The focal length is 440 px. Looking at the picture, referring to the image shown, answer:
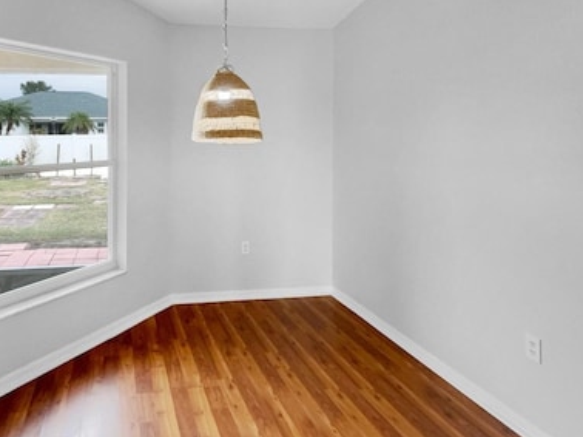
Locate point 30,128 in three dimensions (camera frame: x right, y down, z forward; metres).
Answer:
(-1.72, -0.59, 2.70)

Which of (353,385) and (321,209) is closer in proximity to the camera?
(353,385)

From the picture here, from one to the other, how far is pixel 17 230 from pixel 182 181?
5.01 ft

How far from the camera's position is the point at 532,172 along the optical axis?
7.84ft

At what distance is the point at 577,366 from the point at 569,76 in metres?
1.31

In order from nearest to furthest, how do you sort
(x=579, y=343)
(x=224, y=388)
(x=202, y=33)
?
(x=579, y=343) → (x=224, y=388) → (x=202, y=33)

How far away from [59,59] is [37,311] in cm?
167

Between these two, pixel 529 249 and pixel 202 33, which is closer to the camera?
pixel 529 249

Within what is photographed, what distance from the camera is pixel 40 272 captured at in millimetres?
2918

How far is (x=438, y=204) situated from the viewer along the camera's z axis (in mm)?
3051

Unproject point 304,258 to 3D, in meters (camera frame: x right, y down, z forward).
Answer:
(0.10, 0.37, 4.47)

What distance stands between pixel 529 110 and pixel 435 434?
1.72 meters

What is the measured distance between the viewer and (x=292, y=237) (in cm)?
439

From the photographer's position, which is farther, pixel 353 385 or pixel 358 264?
pixel 358 264

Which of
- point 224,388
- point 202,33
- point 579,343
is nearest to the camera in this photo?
point 579,343

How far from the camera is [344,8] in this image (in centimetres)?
382

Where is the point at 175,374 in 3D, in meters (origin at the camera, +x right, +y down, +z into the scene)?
(-0.76, 0.98, 2.91)

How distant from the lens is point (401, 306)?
3.51 meters

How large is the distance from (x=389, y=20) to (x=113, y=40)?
83.6 inches

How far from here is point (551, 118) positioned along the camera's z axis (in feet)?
7.40

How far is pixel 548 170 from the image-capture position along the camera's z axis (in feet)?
7.56

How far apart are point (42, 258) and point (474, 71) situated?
3.03 metres

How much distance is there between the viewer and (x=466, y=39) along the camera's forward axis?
8.83 ft
